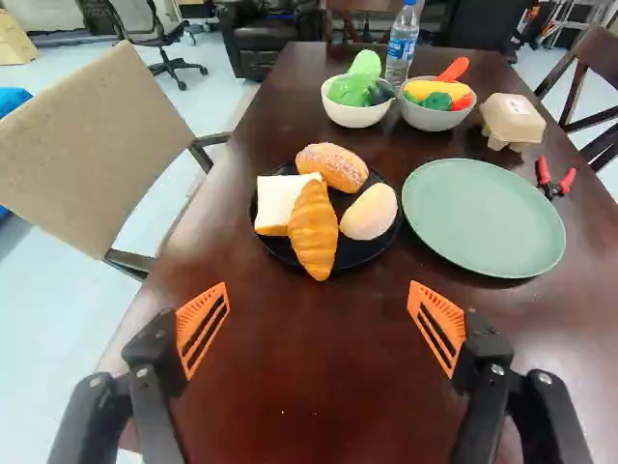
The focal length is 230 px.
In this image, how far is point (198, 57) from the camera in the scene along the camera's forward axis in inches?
109.02

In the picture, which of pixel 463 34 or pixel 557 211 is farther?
pixel 463 34

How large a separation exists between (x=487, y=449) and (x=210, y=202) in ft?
1.475

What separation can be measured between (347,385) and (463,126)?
620 millimetres

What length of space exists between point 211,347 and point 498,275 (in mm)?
395

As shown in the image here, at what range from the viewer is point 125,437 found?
0.233 m

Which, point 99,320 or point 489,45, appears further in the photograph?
point 489,45

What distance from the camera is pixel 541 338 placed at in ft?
0.941

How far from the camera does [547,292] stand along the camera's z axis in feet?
1.050

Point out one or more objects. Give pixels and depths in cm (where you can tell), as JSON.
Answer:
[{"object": "water bottle", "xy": [402, 43]}, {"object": "black plate", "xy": [360, 253], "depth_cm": 34.7}, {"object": "croissant", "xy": [315, 232], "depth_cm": 29.6}, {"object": "sugared bread roll", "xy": [330, 166], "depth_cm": 39.6}, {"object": "pale round bun", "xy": [370, 212], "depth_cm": 33.9}, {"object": "bare pale green plate", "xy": [482, 214], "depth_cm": 39.5}]

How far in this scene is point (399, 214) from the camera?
0.390 meters

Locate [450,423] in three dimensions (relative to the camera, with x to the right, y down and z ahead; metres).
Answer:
(0.143, 0.196, 0.242)

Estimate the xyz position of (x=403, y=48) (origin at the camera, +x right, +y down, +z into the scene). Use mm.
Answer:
(201, -449, 532)

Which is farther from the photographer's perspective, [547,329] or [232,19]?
[232,19]

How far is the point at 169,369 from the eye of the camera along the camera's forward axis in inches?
4.37

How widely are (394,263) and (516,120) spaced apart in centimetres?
40.6

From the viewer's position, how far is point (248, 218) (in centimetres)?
38.2

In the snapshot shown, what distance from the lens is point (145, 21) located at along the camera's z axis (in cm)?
178.7
